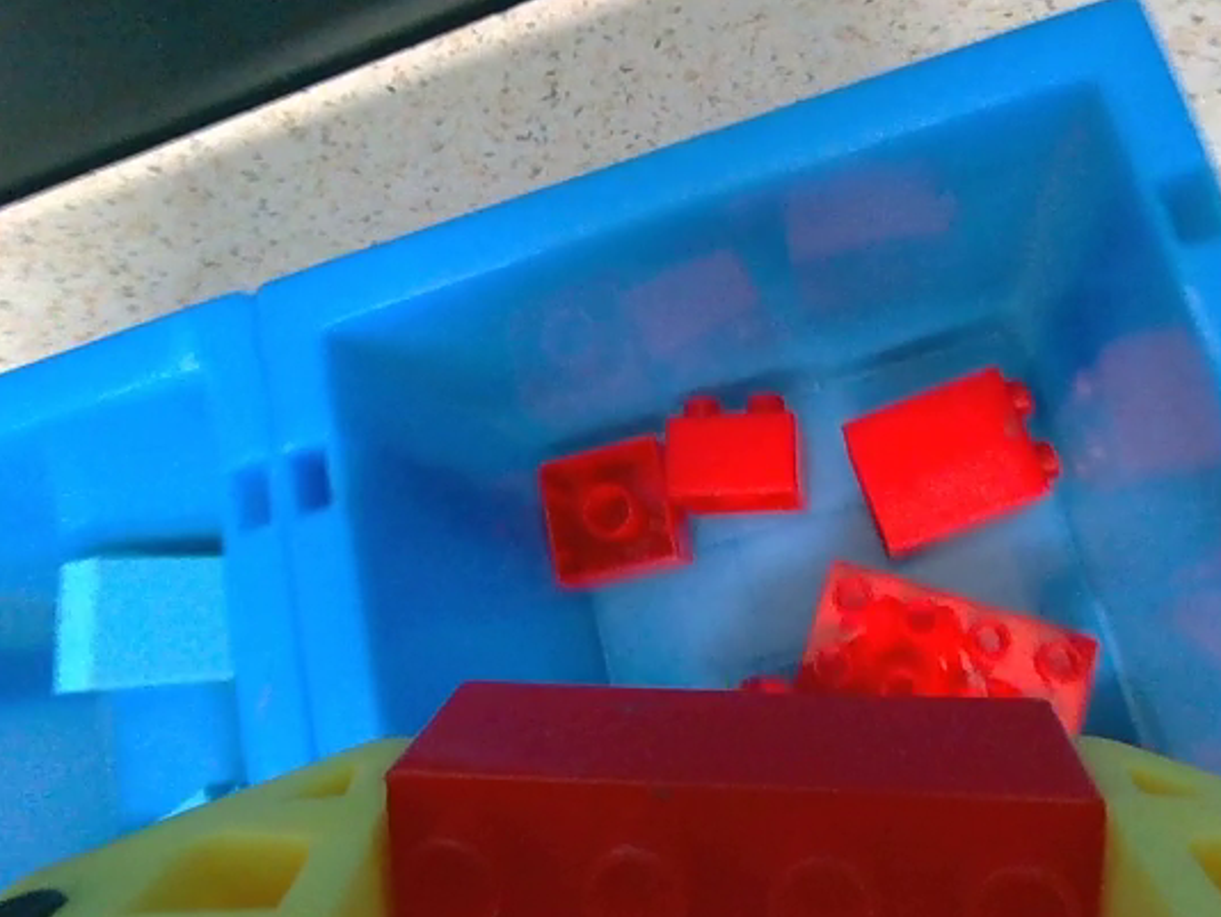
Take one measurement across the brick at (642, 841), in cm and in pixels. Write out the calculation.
Physical size ≈ 5.9 cm
Edges: (385, 841), (1105, 841)
Apparent size = 1105 − 385 = 720 px
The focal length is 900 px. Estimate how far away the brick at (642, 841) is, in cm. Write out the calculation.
Distance from the camera = focal length × physical size ÷ apparent size = 900 × 5.9 ÷ 720 = 7.4 cm
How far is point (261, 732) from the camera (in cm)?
13.7
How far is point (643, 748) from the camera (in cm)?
7.8
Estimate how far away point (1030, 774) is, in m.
0.074
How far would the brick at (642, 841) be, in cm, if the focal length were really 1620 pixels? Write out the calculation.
Distance from the camera = focal length × physical size ÷ apparent size = 1620 × 5.9 ÷ 720 = 13.3 cm
